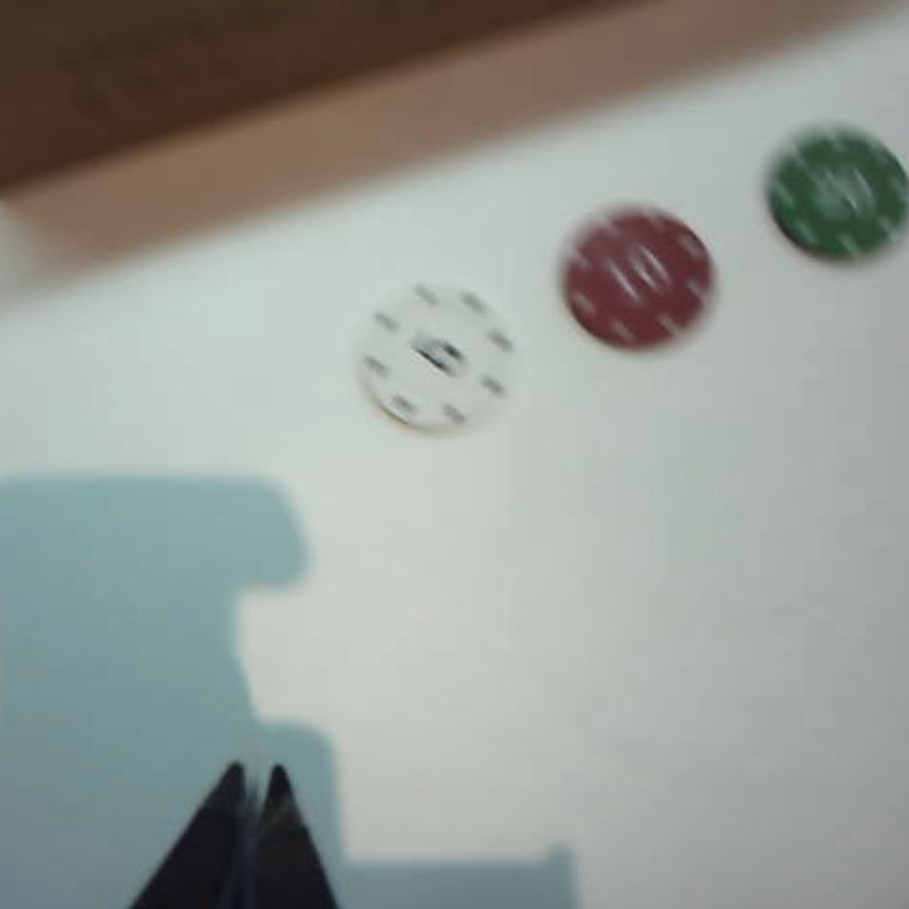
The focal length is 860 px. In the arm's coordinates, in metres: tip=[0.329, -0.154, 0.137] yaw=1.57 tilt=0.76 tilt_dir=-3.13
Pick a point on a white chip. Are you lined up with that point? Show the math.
White chip: pixel (434, 353)
Going straight down, the gripper lands at: (295, 735)
Offset right in the picture ~ 0.032 m
Offset up in the picture ~ 0.094 m
Picture right, in the arm's axes = (cos(yaw), sin(yaw)) = (cos(1.57), sin(1.57)) = (0.001, 1.000)
Picture up, in the arm's axes = (-sin(yaw), cos(yaw)) = (-1.000, 0.001)
Move = offset right * picture right + offset up * picture up = 0.032 * (0.001, 1.000) + 0.094 * (-1.000, 0.001) = (-0.094, 0.032) m
Goal = tip + move = (0.329, -0.154) + (-0.094, 0.032) = (0.235, -0.122) m
Length of the move = sqrt((-0.094)**2 + 0.032**2) = 0.099 m
Lined up (within 0.02 m)? 0.099 >= 0.02, so no
